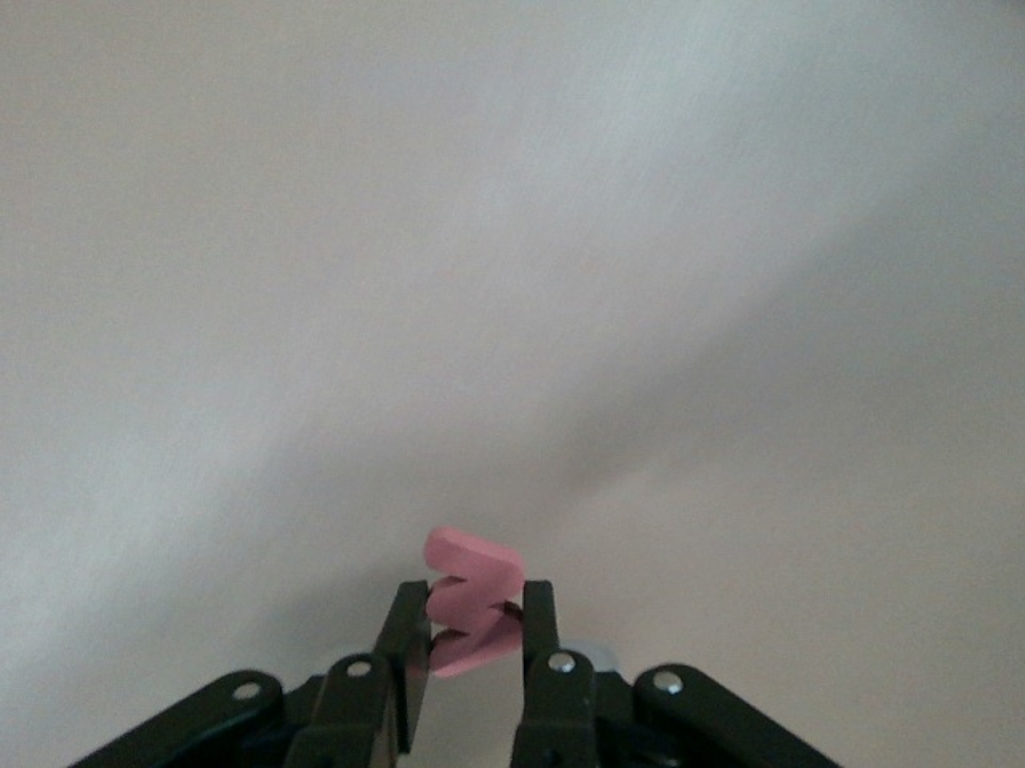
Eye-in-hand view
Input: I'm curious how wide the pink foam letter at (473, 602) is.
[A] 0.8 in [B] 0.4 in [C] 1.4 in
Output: A
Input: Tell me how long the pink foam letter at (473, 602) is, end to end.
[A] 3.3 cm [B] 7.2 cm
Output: A
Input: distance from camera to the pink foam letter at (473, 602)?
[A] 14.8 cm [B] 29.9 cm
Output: A
